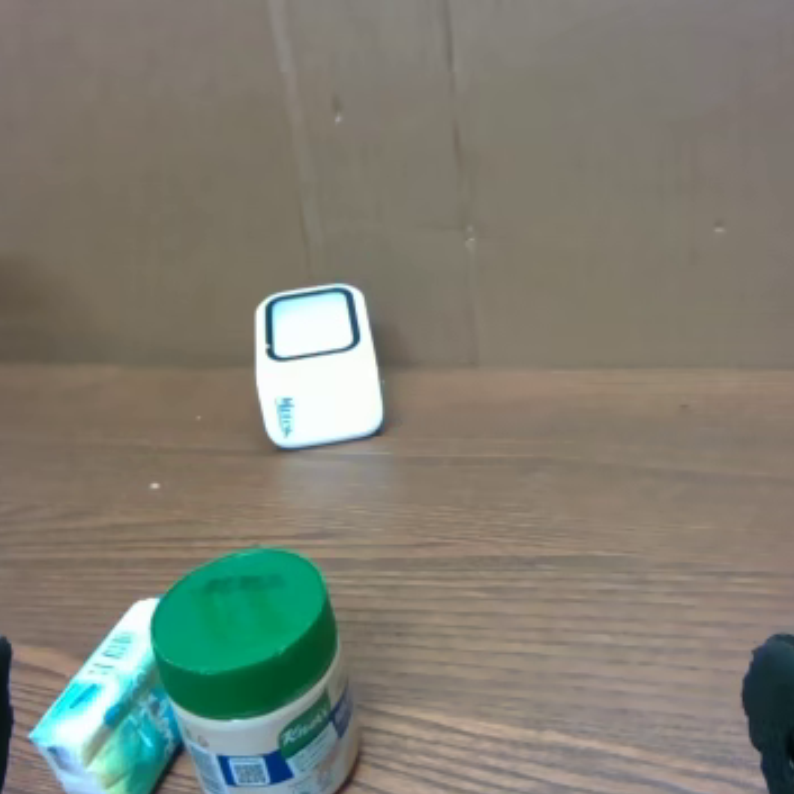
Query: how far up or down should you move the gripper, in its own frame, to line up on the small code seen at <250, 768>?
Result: down 15.4 centimeters
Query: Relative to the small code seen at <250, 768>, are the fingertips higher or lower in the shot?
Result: higher
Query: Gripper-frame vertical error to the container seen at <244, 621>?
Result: down 10.8 centimeters
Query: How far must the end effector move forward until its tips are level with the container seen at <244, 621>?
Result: 13.2 centimeters
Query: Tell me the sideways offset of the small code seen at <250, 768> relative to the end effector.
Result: left 5.4 centimeters
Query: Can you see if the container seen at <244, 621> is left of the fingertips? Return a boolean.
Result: true
